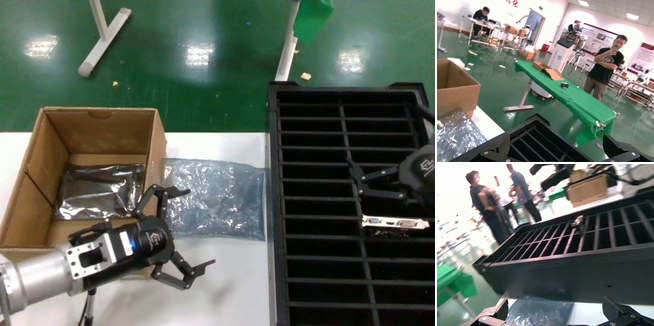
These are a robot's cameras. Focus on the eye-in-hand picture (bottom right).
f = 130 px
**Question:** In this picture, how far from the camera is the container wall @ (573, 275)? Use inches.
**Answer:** Approximately 11.4 inches.

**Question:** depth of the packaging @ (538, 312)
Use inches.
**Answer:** Roughly 14.1 inches.

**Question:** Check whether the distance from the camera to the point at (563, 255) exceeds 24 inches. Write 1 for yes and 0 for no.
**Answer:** 0

